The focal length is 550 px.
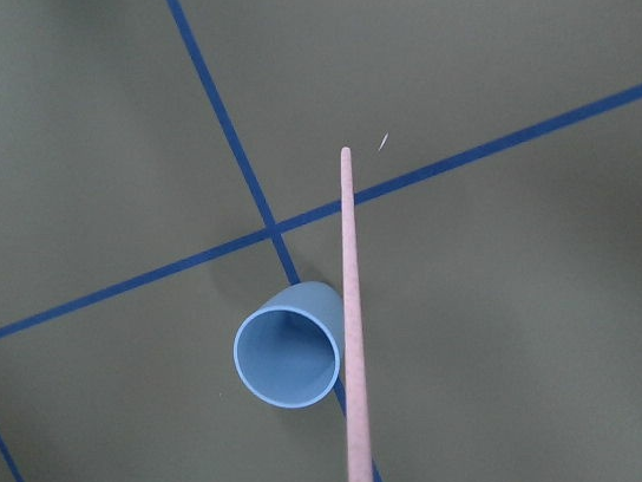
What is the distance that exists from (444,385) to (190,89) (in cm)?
34.3

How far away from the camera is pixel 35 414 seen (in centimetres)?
59.3

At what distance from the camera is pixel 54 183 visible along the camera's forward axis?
52.5cm

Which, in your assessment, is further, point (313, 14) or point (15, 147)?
point (15, 147)

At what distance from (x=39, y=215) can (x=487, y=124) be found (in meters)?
0.429

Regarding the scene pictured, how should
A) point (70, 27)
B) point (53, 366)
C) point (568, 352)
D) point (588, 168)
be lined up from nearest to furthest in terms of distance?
1. point (588, 168)
2. point (568, 352)
3. point (70, 27)
4. point (53, 366)

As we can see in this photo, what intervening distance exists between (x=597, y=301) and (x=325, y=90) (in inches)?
11.01

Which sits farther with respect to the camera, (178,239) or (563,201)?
(178,239)

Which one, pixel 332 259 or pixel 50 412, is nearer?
pixel 332 259

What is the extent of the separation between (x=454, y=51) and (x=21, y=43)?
1.284ft

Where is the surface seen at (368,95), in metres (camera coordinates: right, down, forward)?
(0.039, -0.119, 0.444)

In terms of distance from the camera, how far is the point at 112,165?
1.665 ft

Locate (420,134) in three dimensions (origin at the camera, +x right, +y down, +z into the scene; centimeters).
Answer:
(8.1, -8.7, 44.2)

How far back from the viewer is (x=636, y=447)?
0.461 meters

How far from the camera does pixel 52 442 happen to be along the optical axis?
0.596 m

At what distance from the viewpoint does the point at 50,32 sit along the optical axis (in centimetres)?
49.2

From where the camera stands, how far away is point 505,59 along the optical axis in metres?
0.416

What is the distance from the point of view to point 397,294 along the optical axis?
0.476m

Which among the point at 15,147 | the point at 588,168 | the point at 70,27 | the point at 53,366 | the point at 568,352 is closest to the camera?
the point at 588,168

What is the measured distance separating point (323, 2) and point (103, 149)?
0.793 feet

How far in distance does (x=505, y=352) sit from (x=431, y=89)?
0.229m

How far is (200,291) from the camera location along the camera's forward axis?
51.7 cm

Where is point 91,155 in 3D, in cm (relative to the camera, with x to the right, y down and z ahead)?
(-21.6, -8.1, 51.0)
